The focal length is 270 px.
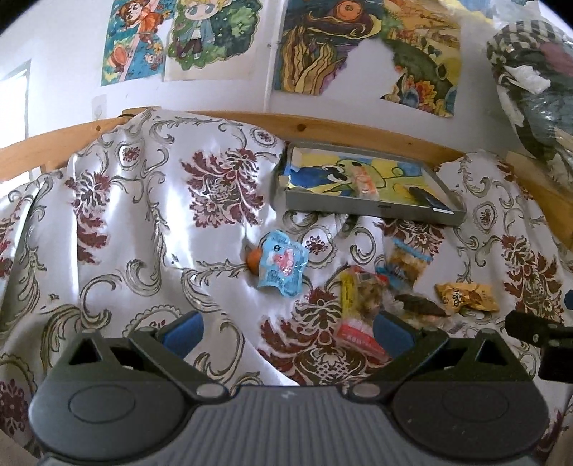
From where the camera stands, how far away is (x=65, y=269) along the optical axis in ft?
0.607

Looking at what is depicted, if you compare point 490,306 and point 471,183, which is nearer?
point 490,306

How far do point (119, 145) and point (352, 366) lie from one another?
47.2cm

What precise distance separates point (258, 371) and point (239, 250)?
0.647 feet

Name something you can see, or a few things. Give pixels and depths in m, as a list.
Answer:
- cloth (118, 214): 0.310 m
- orange ball (254, 256): 0.346 m

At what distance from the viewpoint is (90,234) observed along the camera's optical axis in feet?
0.868

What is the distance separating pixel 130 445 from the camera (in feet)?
0.116

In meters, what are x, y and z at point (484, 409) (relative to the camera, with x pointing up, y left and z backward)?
(-0.038, -0.046, -0.041)

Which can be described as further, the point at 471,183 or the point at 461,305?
the point at 471,183

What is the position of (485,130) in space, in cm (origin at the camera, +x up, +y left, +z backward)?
(37.4, -61.9, -60.6)

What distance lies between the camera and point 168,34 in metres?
0.502

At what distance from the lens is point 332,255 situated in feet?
1.227

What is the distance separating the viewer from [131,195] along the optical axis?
0.341 m

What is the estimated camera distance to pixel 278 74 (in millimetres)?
577

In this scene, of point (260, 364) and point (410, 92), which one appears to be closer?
point (260, 364)

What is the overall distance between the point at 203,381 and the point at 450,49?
898 mm

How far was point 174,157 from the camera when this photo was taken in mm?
385

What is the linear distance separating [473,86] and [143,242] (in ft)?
3.020
